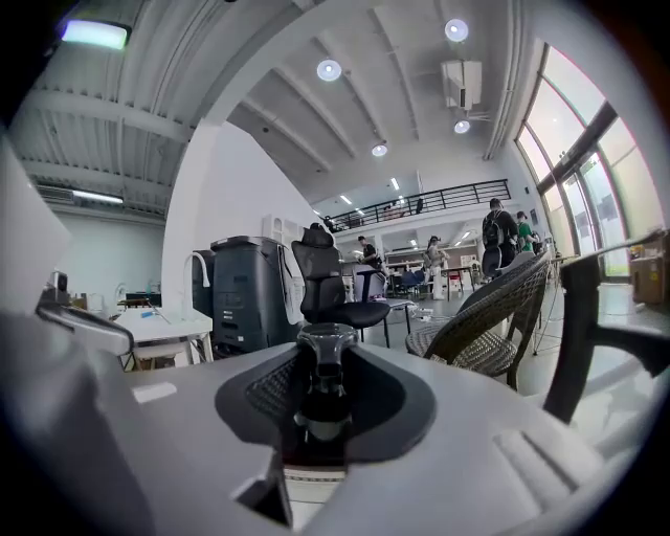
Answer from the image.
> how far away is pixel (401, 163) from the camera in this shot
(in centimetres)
531.5cm
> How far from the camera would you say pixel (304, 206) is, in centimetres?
376.2cm
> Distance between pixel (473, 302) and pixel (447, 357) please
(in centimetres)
42.0cm
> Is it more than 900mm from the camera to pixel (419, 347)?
No
